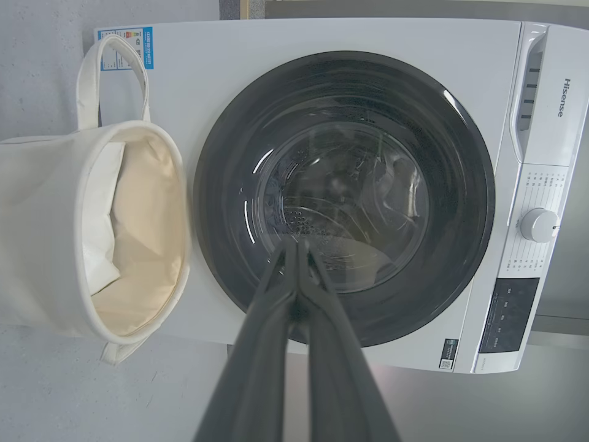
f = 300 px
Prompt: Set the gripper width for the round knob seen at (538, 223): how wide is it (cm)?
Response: I'd say 4.9 cm.

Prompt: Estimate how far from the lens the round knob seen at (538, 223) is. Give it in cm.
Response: About 46.1 cm from the camera.

